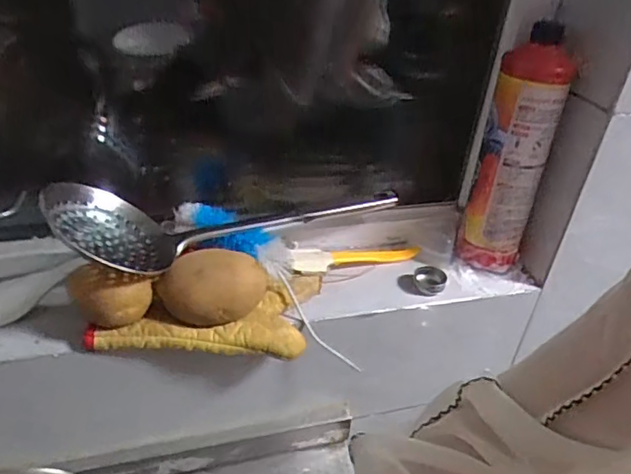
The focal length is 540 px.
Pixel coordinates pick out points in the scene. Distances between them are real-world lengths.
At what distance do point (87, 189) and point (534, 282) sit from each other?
19.82 inches

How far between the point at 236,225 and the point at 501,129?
0.287 metres

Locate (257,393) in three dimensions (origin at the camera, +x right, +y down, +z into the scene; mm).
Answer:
(-64, 174, 606)

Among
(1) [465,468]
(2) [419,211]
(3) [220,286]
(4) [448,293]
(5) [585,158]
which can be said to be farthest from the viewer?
(2) [419,211]

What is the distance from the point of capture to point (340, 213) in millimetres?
606

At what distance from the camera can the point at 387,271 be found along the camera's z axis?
639mm

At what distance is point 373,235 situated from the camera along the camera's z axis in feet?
2.203

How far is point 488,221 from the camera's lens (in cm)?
61.8

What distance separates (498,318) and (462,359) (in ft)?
0.228

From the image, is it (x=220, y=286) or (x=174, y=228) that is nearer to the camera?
(x=220, y=286)

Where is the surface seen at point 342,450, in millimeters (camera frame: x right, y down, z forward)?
(32, 255, 650)

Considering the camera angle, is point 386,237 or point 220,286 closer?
point 220,286

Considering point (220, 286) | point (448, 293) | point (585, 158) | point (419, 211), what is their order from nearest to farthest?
1. point (220, 286)
2. point (585, 158)
3. point (448, 293)
4. point (419, 211)

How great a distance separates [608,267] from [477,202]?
0.553 ft

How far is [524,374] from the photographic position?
1.097ft

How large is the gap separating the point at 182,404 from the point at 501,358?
0.388m

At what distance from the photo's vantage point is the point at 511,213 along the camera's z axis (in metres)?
0.604

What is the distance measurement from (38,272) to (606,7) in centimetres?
62.4

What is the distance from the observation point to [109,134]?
0.659m

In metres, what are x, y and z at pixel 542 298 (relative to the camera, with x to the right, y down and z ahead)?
(0.268, 0.073, 0.642)

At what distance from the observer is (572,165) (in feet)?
1.819

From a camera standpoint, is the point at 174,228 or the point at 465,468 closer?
the point at 465,468

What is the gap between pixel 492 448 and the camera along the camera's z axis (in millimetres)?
354
